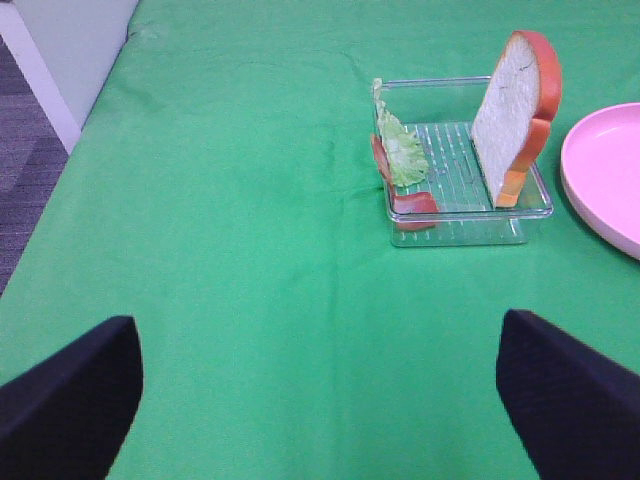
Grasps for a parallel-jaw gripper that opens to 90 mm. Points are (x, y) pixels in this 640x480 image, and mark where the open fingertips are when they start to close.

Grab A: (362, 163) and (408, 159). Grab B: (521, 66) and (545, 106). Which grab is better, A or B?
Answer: A

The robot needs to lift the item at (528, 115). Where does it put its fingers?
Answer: [[361, 97], [404, 124]]

